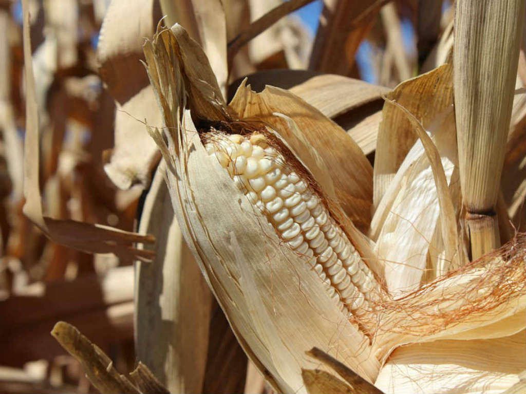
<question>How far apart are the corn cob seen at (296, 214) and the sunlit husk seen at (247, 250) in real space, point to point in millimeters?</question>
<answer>40 mm</answer>
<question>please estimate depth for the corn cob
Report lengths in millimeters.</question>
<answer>477 mm</answer>
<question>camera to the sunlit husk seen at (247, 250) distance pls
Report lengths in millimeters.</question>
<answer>459 mm</answer>
